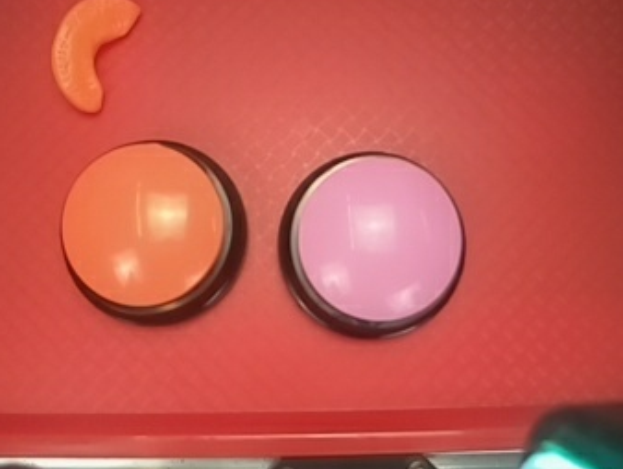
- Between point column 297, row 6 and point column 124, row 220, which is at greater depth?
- I'd go with point column 297, row 6.
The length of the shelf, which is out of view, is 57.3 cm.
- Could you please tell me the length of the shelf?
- The shelf is 57.3 cm long.
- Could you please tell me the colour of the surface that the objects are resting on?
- Red
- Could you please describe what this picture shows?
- Two round, domed buttons with dark bases sit on a red textured surface, with a small curved orange piece near the top left corner and part of a dark object with a teal glow at the bottom right.
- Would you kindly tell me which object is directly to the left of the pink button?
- The orange button is directly to the left of the pink button.
